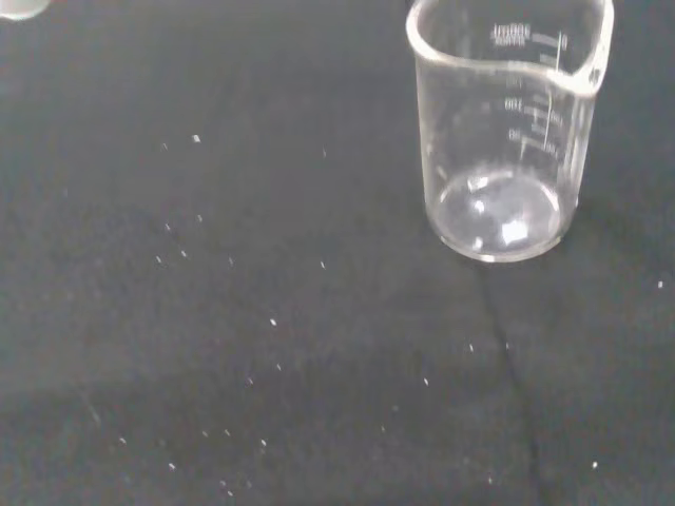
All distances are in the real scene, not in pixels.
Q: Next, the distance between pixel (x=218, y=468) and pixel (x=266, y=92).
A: approx. 22.6 cm
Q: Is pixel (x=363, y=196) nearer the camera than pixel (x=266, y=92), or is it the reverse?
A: pixel (x=363, y=196)
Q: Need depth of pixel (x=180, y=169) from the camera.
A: approx. 34.2 cm
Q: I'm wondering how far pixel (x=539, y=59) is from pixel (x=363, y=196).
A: approx. 9.9 cm
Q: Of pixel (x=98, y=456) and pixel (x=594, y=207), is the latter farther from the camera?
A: yes
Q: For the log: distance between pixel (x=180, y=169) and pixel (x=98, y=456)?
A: approx. 15.8 cm
